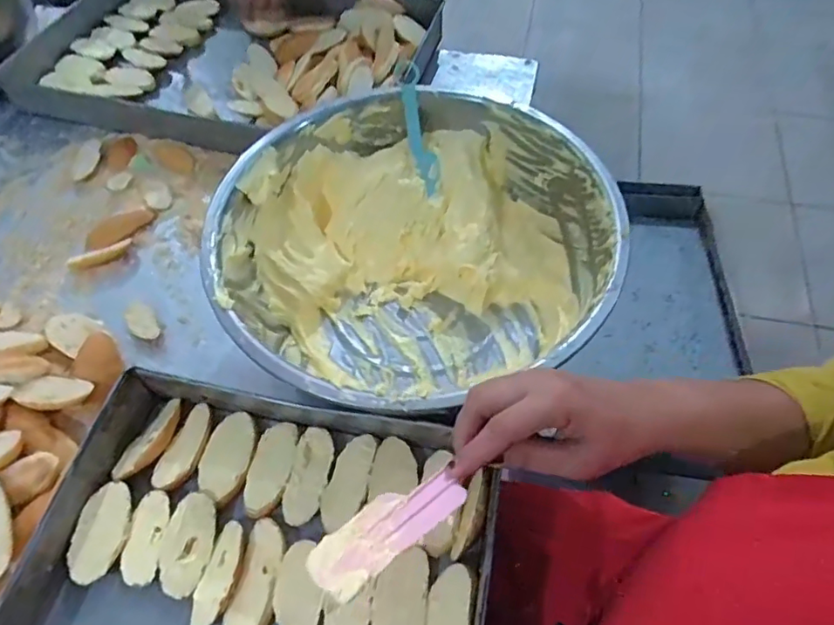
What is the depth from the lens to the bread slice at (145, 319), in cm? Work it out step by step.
Opposite edges: (142, 303), (142, 339)
Real span parallel to the image plane ≈ 4.1 cm
Span in the image = 339 - 303 = 36 px
Focal length ≈ 540 px
Distance from the camera = focal length × real span / span in the image = 540 × 4.1 / 36 = 61.5 cm
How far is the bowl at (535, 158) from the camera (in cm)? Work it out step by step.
Opposite edges: (201, 248), (629, 248)
Real span parallel to the image plane ≈ 44.3 cm
Span in the image = 629 - 201 = 428 px
Distance from the camera = focal length × real span / span in the image = 540 × 44.3 / 428 = 55.9 cm
